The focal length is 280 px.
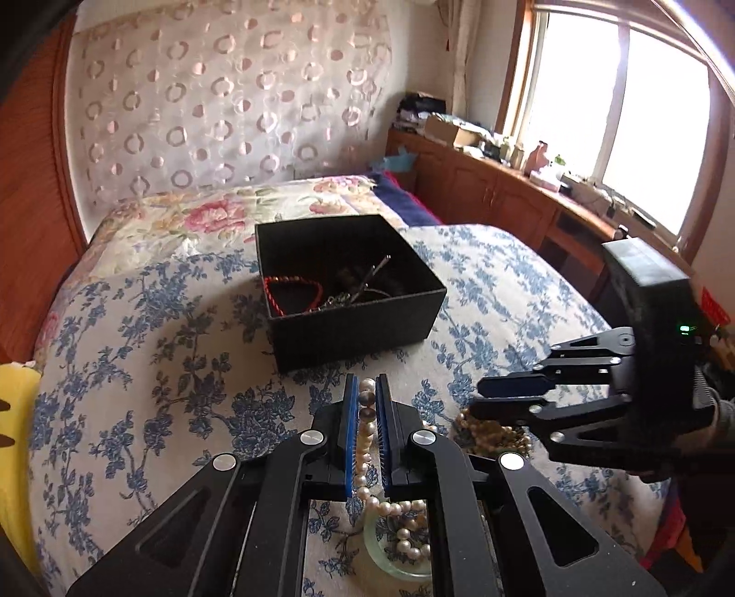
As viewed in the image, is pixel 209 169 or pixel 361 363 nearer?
pixel 361 363

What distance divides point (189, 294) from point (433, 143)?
1850mm

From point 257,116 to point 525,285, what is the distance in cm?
196.1

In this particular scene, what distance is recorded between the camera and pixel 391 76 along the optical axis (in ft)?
5.222

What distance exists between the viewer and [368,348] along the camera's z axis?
0.213 meters

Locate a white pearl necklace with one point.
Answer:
[367,441]

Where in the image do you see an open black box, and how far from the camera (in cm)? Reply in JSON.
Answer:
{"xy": [358, 321], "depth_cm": 18.7}

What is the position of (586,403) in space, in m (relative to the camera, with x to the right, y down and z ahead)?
(0.131, 0.054, 0.124)

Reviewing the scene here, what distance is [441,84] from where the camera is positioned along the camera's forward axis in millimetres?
1647

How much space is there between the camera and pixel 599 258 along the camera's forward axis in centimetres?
88.7

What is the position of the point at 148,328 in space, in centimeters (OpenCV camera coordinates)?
(-20.1, 1.4, 20.3)

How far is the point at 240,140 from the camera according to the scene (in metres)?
1.530

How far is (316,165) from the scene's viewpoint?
6.247 feet

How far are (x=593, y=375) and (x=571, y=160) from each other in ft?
6.102

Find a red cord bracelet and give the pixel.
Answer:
(295, 280)

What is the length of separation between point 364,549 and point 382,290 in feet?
0.684

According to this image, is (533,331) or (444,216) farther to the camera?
(444,216)

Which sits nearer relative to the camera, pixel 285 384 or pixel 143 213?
pixel 285 384

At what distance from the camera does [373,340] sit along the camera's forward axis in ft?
0.685

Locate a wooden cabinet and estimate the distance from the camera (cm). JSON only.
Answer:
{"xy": [499, 195], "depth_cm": 129.7}

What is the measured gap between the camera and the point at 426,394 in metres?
0.201
